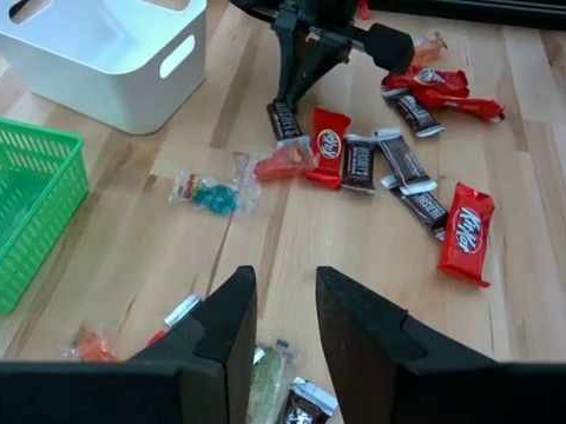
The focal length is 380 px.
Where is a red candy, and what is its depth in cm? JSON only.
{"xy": [422, 78], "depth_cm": 40.2}
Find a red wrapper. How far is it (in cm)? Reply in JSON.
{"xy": [473, 207], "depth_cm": 31.5}
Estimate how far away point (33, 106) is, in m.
0.406
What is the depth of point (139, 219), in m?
0.330
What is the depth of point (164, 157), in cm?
36.7
